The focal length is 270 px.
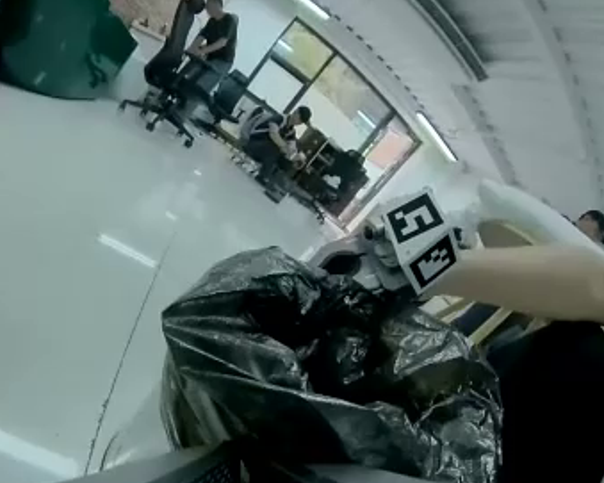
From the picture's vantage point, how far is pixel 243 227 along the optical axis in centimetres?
135.7

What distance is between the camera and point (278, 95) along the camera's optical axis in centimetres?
491.7

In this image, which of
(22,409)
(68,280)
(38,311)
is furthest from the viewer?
(68,280)

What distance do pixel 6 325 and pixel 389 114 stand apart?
20.925ft

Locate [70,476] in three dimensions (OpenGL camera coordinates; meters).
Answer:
(-0.250, -0.249, -0.150)

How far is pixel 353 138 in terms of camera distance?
558.5cm

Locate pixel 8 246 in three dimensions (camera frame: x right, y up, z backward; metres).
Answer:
(-0.519, 0.030, -0.320)

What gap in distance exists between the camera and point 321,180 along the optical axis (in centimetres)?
403.5

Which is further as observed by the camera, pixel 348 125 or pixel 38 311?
pixel 348 125

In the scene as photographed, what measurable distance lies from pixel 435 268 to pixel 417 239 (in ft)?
0.14

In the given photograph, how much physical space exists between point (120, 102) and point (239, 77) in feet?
8.93

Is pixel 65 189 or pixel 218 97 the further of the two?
pixel 218 97

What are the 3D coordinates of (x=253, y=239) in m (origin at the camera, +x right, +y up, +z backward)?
(-0.230, 0.013, -1.313)

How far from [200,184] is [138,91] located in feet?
4.98

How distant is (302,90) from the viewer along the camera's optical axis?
4.99 m

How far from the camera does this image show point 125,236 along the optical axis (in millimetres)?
612

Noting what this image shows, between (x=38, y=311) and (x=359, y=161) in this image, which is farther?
(x=359, y=161)

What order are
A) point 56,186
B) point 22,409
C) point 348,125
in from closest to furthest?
1. point 22,409
2. point 56,186
3. point 348,125

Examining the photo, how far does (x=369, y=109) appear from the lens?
543.5 cm

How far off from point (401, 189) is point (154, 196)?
573.6 cm

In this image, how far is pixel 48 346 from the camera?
0.26 meters

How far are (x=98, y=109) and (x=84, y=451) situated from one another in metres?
2.04

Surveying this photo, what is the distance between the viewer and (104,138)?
1.10 metres
